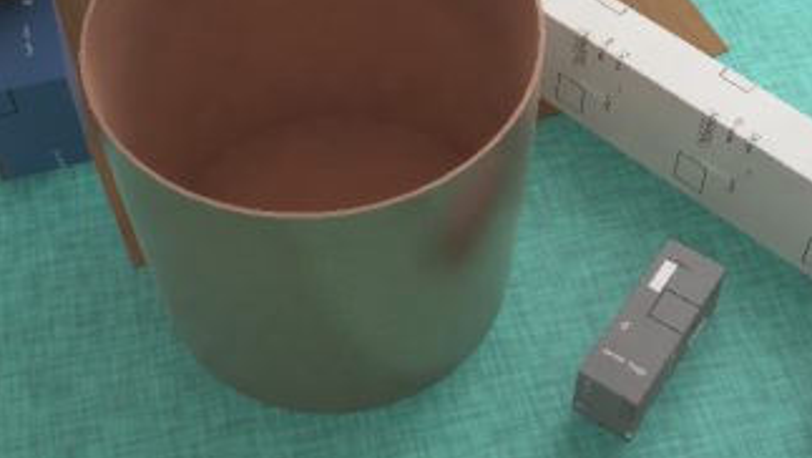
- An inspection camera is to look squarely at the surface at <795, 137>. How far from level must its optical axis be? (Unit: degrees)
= 90
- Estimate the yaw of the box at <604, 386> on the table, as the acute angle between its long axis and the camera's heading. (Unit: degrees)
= 36
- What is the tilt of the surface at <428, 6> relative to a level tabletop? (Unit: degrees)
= 88
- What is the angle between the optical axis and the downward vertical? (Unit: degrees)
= 34
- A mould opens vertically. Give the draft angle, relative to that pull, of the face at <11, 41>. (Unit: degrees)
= 90
